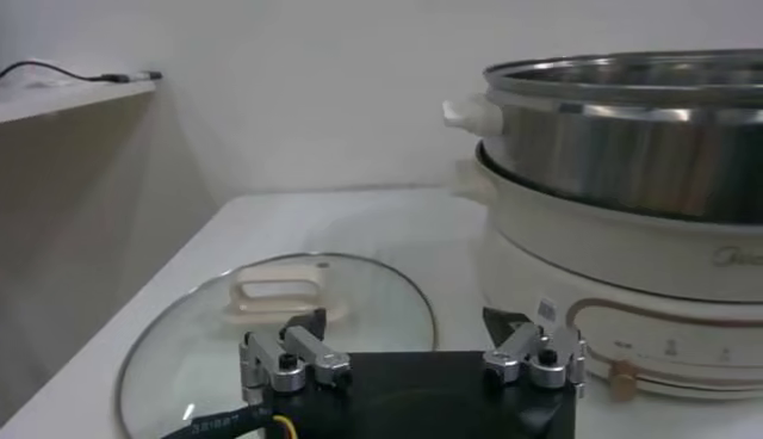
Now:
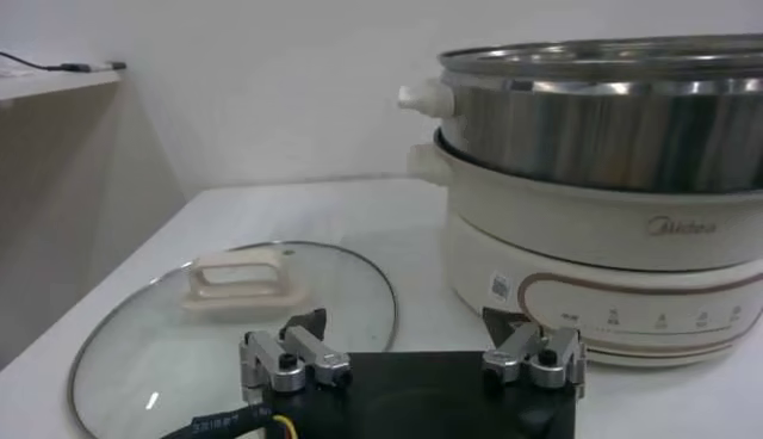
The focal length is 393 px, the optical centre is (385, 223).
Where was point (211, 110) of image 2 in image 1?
[243, 118]
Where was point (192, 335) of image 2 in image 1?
[231, 349]
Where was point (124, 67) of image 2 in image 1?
[160, 77]
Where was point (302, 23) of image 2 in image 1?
[335, 33]
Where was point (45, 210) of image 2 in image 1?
[81, 215]
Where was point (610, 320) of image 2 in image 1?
[668, 350]
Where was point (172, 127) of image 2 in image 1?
[204, 135]
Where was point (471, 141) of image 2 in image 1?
[518, 160]
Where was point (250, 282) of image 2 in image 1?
[290, 296]
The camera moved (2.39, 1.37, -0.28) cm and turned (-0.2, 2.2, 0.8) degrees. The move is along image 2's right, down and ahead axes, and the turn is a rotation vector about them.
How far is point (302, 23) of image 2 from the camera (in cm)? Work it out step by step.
Match in image 1: (335, 33)
Lens distortion: small
Corrected for the turn = (335, 33) rotated by (0.2, -2.2, -0.8) degrees = (317, 31)
Parallax in x = 317 − 302 = 15 px
Pixels from centre = 317 − 385 = -68 px
Depth = (focal length × move right − pixels from centre × move ahead) / parallax = (393 × 2.39 − (-68) × (-0.28)) / 15 = (939.27 − 19.04) / 15 = 920.23 / 15 = 61.3 cm
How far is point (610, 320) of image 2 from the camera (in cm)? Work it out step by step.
Match in image 1: (668, 350)
Lens distortion: small
Corrected for the turn = (668, 350) rotated by (0.2, -2.2, -0.8) degrees = (647, 341)
Parallax in x = 647 − 610 = 37 px
Pixels from centre = 647 − 385 = 262 px
Depth = (focal length × move right − pixels from centre × move ahead) / parallax = (393 × 2.39 − 262 × (-0.28)) / 37 = (939.27 − (-73.36)) / 37 = 1012.63 / 37 = 27.4 cm
